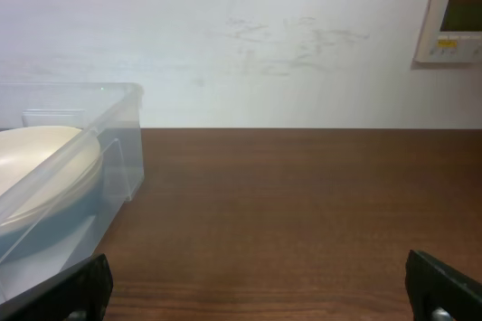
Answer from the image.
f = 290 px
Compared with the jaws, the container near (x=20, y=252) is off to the left.
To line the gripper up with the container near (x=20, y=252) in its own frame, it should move 17.8 cm left and 8.5 cm down.
